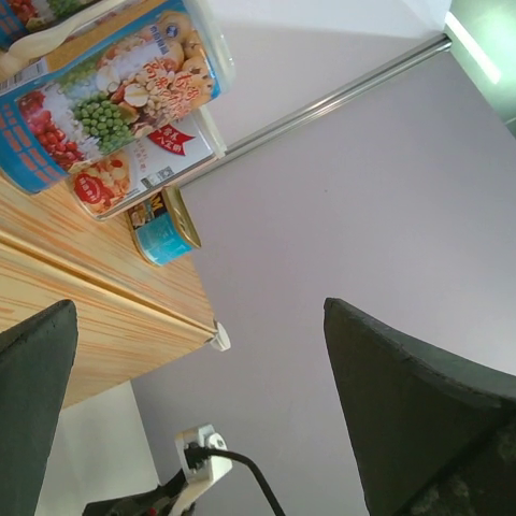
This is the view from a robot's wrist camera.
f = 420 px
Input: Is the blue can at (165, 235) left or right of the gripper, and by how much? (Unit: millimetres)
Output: Left 35 millimeters.
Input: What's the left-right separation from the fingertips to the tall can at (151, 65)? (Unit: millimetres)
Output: Left 26 millimeters.
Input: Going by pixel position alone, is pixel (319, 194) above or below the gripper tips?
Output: Above.
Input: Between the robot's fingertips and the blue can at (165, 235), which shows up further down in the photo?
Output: The robot's fingertips.
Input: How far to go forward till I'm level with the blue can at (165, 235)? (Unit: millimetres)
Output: 195 millimeters.
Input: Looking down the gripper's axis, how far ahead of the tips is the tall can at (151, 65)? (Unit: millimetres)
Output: 138 millimeters.
